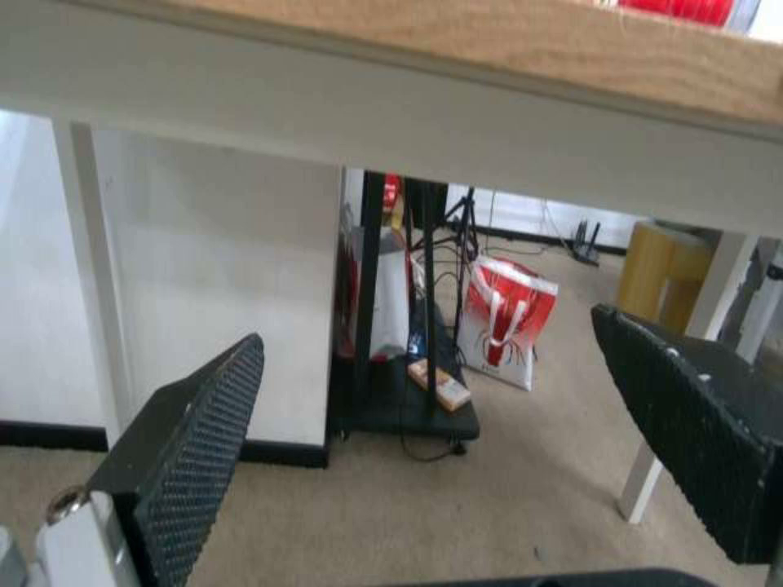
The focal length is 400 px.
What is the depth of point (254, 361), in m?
0.112
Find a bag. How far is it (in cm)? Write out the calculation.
Position in the image: (510, 302)
Edge pixels: (461, 310), (540, 331)
Size in pixels = sqrt((540 - 461)**2 + (331 - 310)**2) = 82 px
Real size ~ 27.3 cm
Depth = focal length * real size / size in pixels = 400 * 27.3 / 82 = 133.2 cm
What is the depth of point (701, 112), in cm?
14.7
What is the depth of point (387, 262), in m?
1.114
